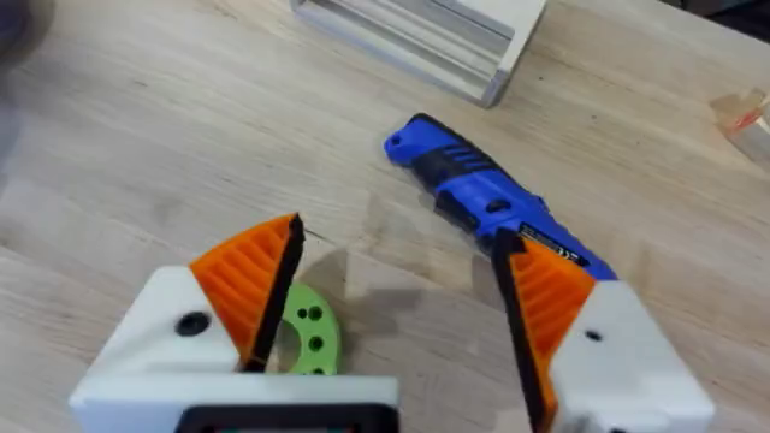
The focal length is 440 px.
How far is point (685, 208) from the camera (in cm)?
34.6
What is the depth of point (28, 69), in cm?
33.5
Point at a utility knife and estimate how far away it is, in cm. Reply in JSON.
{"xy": [483, 191], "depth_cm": 29.7}
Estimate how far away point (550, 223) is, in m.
0.282
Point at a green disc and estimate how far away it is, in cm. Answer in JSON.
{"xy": [306, 337], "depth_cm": 28.2}
